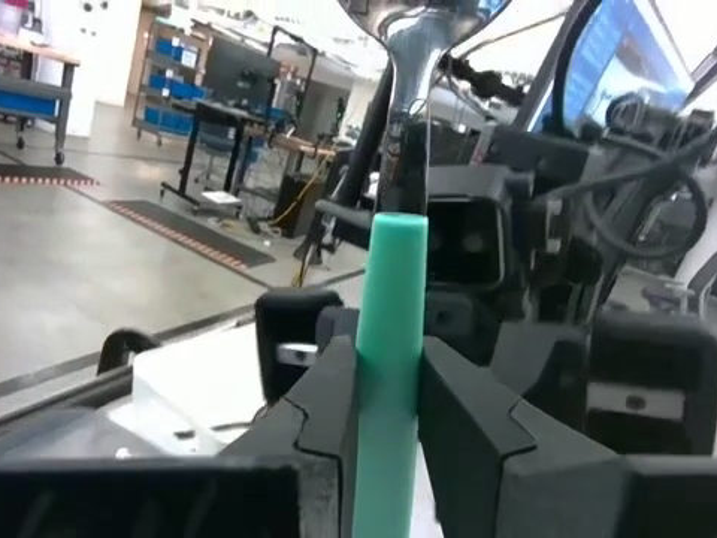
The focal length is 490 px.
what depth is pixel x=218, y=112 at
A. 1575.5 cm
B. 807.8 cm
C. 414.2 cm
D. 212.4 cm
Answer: C. 414.2 cm
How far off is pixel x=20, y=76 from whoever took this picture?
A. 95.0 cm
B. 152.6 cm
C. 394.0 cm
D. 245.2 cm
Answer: C. 394.0 cm
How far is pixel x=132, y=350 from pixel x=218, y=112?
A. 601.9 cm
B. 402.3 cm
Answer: B. 402.3 cm
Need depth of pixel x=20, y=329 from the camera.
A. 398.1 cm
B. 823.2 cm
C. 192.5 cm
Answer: C. 192.5 cm
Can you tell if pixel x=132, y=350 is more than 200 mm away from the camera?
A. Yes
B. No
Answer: A. Yes
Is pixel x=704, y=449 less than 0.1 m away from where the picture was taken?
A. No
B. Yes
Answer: A. No
